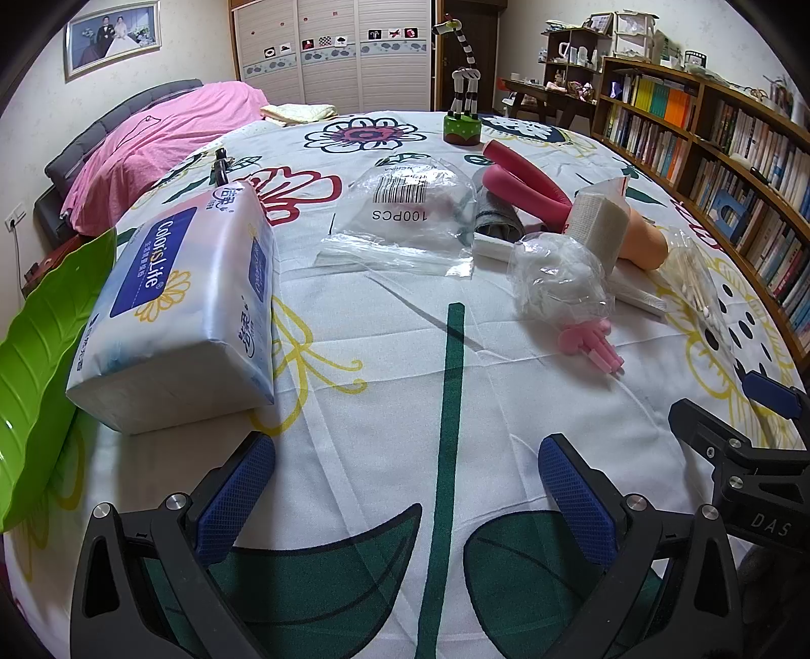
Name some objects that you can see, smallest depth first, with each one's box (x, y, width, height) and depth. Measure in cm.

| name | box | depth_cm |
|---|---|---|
| tissue pack | [66, 182, 211, 252] | 7.9 |
| clear plastic bag | [508, 233, 107, 97] | 12.4 |
| pink plastic toy hand | [558, 319, 66, 55] | 13.6 |
| white bandage roll | [564, 192, 65, 83] | 13.8 |
| red curved tube | [483, 140, 89, 93] | 15.9 |
| gray fabric roll | [472, 167, 53, 76] | 16.9 |
| clear plastic bag | [317, 157, 159, 121] | 17.8 |
| giraffe figurine | [433, 14, 48, 132] | 28.5 |

